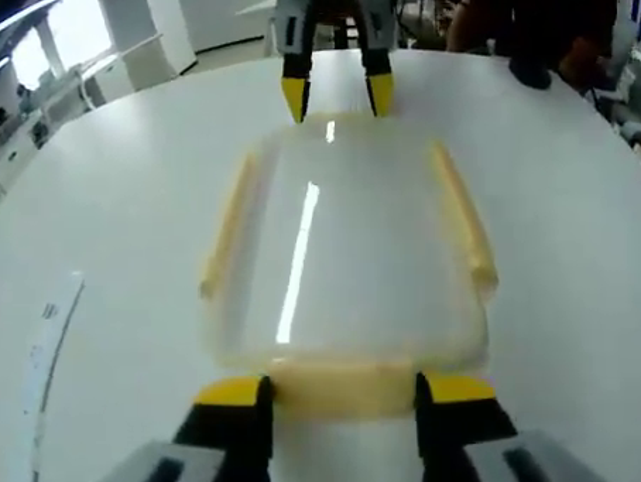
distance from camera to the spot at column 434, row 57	0.38 metres
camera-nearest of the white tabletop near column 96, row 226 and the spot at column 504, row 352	the spot at column 504, row 352
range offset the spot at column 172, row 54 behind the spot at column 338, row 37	2.43 metres
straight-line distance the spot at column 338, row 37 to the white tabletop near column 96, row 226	0.68 metres
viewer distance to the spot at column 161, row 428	0.12 metres
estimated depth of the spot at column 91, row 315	0.16 metres
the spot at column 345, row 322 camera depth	0.14 metres
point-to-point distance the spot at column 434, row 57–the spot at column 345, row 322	0.43 metres
